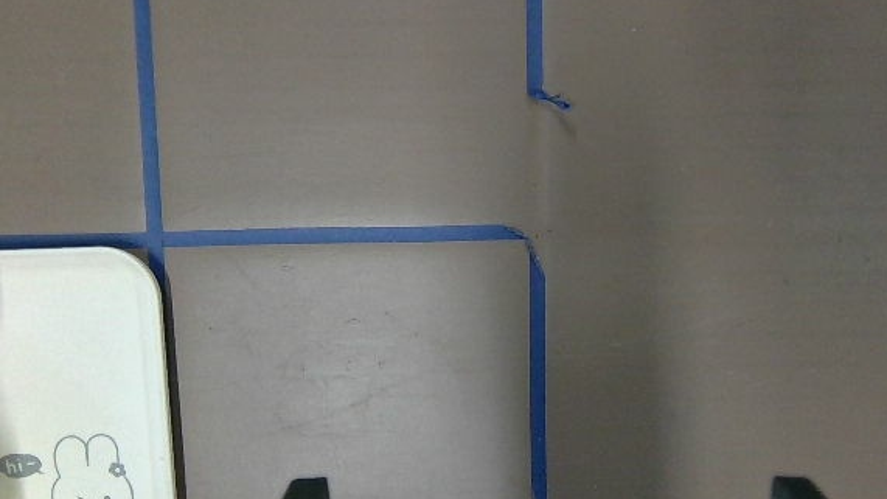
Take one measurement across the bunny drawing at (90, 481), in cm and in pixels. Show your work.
Real size ≈ 4.8 cm
Opposite edges: (55, 482), (128, 480)
Size in pixels = √((128 - 55)² + (482 - 480)²) = 73 px
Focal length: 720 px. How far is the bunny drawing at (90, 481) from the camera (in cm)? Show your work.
Distance = focal length · real size / size in pixels = 720 · 4.8 / 73 = 47.3 cm
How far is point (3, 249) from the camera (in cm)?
45.4
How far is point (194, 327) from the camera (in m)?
0.46
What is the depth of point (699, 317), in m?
0.47
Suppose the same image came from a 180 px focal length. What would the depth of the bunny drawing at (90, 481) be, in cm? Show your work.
Distance = focal length · real size / size in pixels = 180 · 4.8 / 73 = 11.8 cm
